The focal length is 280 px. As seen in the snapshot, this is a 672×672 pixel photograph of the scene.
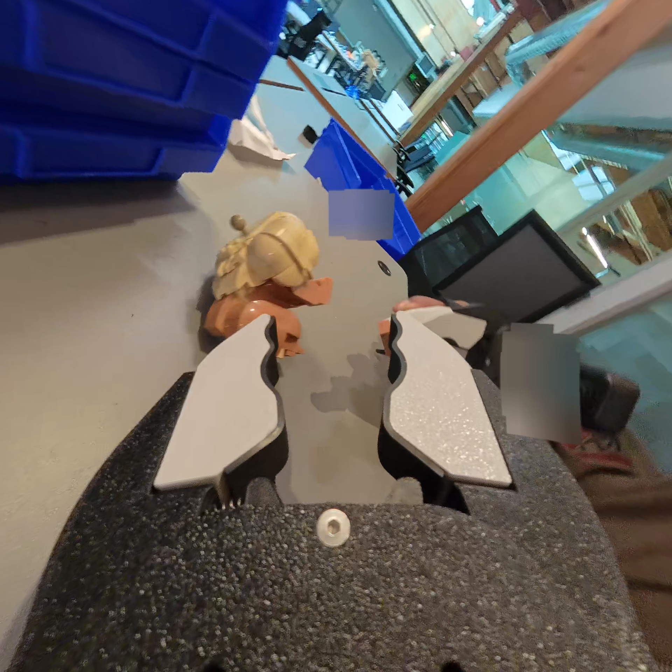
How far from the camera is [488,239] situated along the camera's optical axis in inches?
56.74

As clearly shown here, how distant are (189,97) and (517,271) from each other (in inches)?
31.79

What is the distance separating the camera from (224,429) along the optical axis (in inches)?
2.84

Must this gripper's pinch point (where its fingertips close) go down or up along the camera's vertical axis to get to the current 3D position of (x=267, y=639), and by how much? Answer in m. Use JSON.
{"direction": "down", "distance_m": 0.051}

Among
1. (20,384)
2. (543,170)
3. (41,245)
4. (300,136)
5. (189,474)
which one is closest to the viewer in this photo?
(189,474)

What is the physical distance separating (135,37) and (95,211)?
0.102 meters

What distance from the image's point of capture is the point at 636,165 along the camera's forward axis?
10.252 ft

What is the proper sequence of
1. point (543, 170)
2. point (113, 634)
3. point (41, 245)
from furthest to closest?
point (543, 170), point (41, 245), point (113, 634)

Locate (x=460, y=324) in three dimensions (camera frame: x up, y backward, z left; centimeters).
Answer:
(0.9, -23.0, -10.1)

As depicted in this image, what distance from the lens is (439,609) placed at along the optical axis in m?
0.041

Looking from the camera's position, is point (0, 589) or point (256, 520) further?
point (0, 589)

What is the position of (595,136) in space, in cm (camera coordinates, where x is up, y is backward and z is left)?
(265.2, -375.1, -344.8)

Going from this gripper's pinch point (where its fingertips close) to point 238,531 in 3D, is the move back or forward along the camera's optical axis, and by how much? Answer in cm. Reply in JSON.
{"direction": "back", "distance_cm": 9.5}

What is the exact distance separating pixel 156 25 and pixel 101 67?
0.105 feet

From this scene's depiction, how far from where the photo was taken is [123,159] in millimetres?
172

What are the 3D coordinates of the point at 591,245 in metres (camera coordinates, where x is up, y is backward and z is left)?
(1.215, -3.802, -3.447)

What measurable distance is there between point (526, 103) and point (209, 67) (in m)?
1.594

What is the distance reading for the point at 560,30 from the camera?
10.346ft

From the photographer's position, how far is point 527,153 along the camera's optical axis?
390.1cm

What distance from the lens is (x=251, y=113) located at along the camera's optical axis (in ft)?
1.353

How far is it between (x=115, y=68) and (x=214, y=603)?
20.5 cm

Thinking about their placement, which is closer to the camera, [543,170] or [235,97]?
[235,97]

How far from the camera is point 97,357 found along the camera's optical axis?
0.143 m

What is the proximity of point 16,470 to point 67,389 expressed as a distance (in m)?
0.035

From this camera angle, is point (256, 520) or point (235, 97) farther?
point (235, 97)

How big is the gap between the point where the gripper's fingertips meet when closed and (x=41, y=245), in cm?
16.3

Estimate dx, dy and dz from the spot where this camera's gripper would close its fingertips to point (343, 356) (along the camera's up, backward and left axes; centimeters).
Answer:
(-3.0, -13.9, -0.8)
